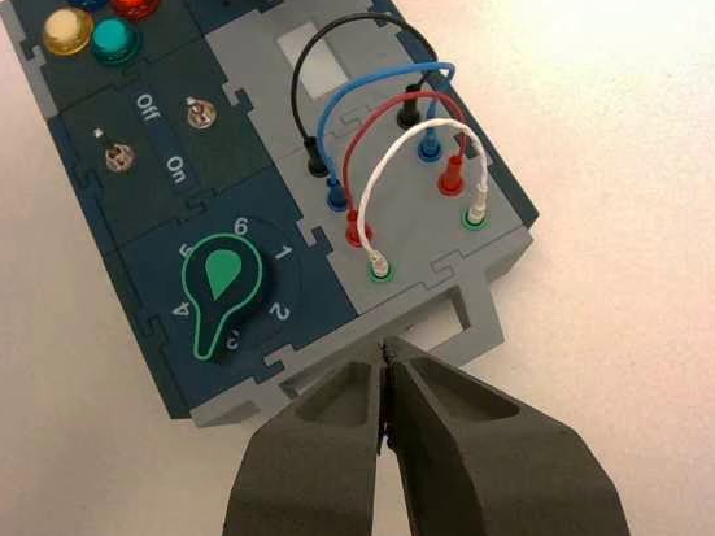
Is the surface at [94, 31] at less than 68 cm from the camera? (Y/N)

Y

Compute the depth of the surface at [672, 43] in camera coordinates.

40.2 cm

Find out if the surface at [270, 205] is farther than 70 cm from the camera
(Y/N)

N

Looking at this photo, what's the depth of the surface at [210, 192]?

30.7 cm

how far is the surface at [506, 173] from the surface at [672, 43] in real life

21.5 cm

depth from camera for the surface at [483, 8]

42.1 cm

